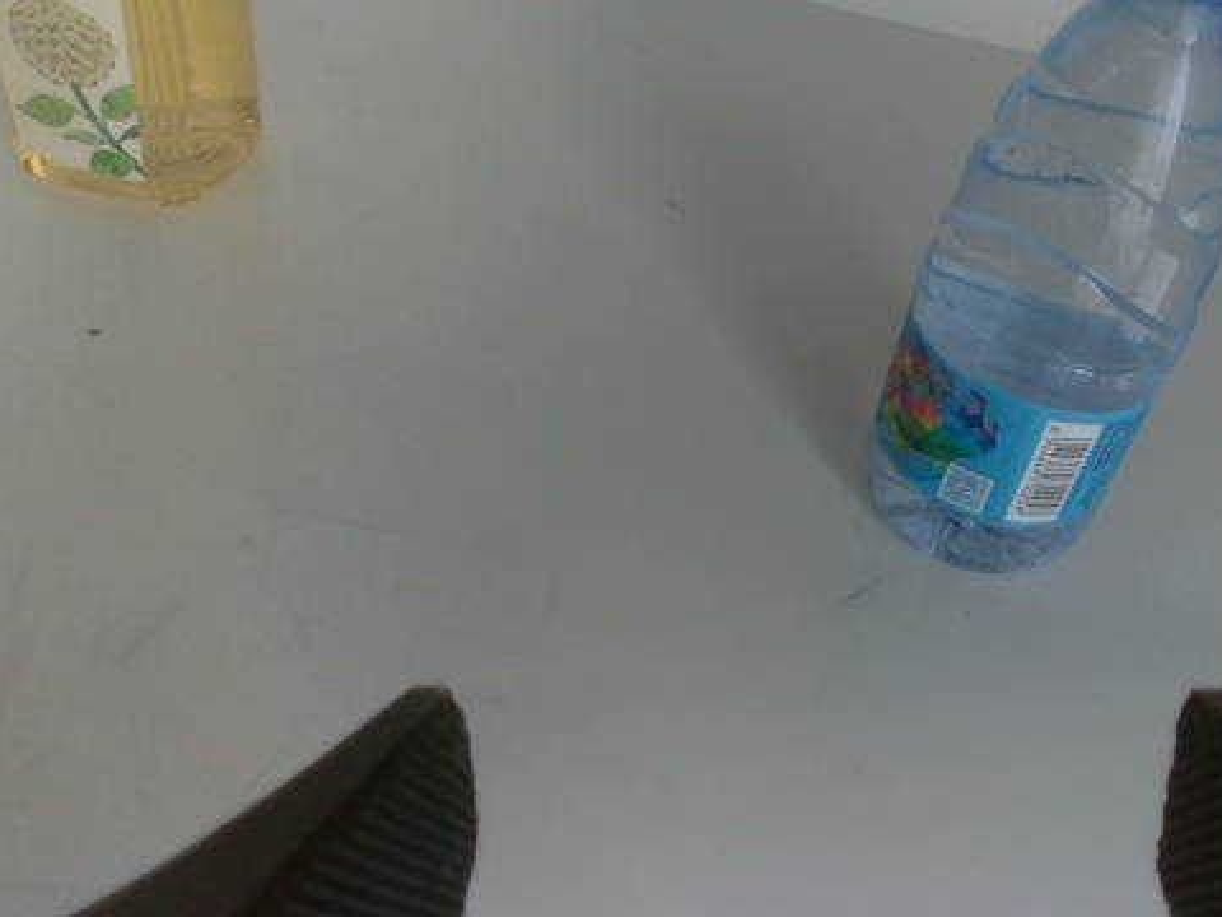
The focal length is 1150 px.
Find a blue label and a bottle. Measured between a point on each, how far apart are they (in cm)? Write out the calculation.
Blue label: pixel (1006, 457), depth ≈ 27.3 cm
Bottle: pixel (1075, 250), depth ≈ 25.0 cm
Difference across the image ≈ 4.6 cm
Depth difference = 27.3 - 25.0 = 2.3 cm
Straight-line distance = sqrt(difference across the image^2 + depth difference^2) = sqrt(4.6^2 + 2.3^2) = 5.1 cm
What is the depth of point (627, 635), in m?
0.269
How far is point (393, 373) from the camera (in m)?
0.317
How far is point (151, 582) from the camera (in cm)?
25.3
